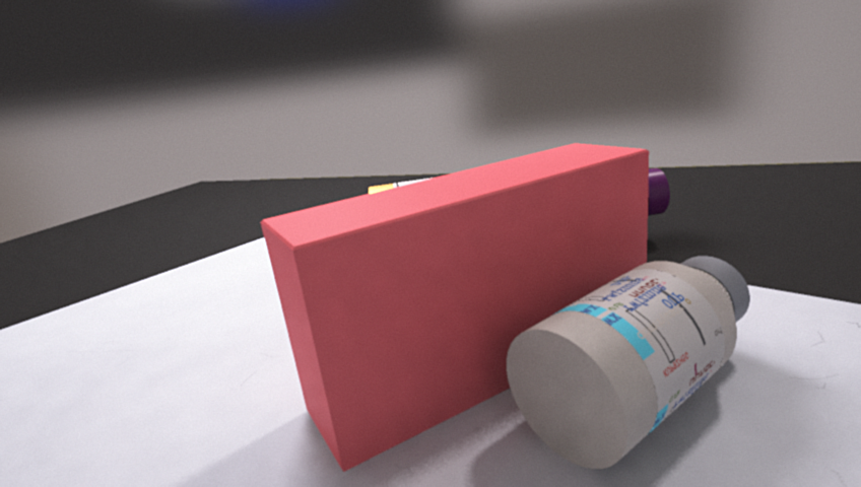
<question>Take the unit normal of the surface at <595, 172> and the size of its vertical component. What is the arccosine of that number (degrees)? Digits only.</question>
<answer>90</answer>
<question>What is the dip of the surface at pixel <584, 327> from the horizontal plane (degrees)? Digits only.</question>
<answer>8</answer>
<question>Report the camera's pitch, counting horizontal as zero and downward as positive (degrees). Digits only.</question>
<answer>19</answer>
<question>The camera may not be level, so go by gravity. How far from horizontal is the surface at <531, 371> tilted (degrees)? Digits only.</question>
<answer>90</answer>
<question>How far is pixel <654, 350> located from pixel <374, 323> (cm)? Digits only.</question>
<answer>8.4</answer>
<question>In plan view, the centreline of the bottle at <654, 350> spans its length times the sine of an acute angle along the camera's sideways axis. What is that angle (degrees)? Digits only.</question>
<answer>55</answer>
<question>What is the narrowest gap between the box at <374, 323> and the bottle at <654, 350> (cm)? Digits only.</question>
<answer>0.7</answer>
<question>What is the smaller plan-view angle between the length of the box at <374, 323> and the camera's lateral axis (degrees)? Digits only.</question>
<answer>31</answer>
